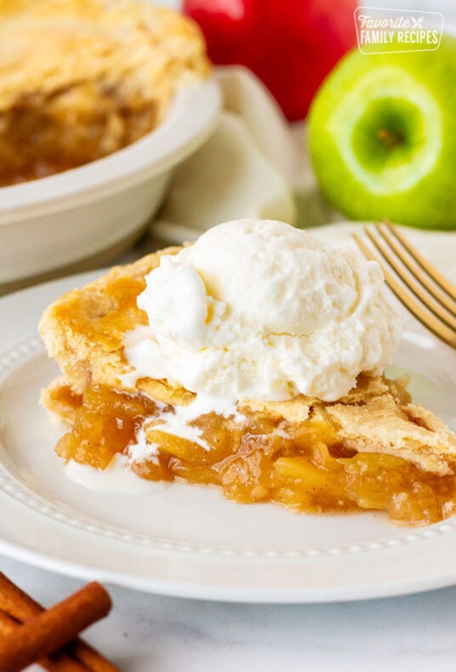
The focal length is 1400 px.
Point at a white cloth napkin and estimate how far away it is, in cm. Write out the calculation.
Location: (243, 168)
Edge pixels: (177, 241), (284, 118)
Span in the image = √((284 − 177)² + (241 − 118)²) = 163 px
Actual span ≈ 6.0 cm
Distance = focal length × actual span ÷ span in the image = 1400 × 6.0 ÷ 163 = 51.5 cm
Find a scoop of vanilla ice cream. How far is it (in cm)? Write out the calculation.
Location: (263, 316)
Edge pixels: (128, 337), (396, 314)
Span in the image = √((396 − 128)² + (337 − 314)²) = 269 px
Actual span ≈ 6.7 cm
Distance = focal length × actual span ÷ span in the image = 1400 × 6.7 ÷ 269 = 34.9 cm
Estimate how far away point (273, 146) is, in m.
0.543
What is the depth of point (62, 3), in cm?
54.1
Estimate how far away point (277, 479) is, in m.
0.345
